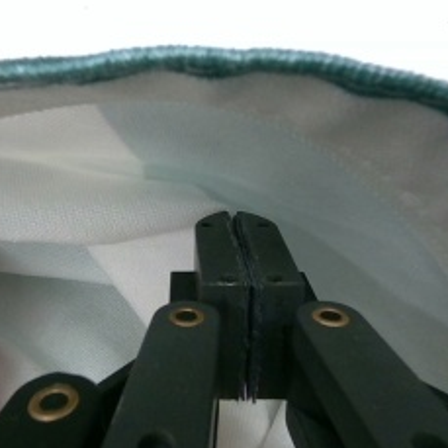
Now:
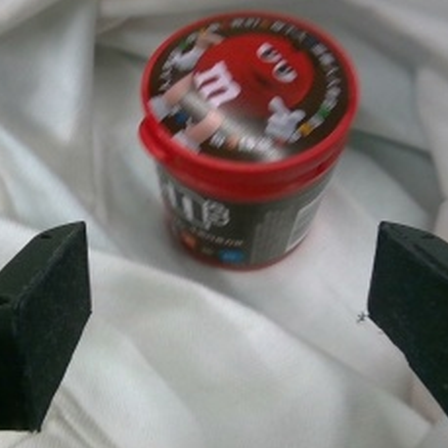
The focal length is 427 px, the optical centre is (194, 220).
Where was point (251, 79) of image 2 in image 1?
out of view
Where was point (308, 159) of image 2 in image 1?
moved
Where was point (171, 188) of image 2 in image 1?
out of view
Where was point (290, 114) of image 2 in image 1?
out of view
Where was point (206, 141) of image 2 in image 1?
out of view
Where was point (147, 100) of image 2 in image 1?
moved
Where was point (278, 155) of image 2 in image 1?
out of view
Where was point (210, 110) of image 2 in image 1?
out of view
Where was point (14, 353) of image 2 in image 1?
on the gripper
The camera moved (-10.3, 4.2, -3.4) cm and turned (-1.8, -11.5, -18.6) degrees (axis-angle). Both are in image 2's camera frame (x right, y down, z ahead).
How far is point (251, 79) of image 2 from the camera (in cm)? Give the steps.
Match in image 1: out of view, so can't triangulate
Depth ≈ 12.2 cm
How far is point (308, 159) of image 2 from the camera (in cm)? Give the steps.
Match in image 1: it moved, so can't triangulate
Depth ≈ 11.2 cm
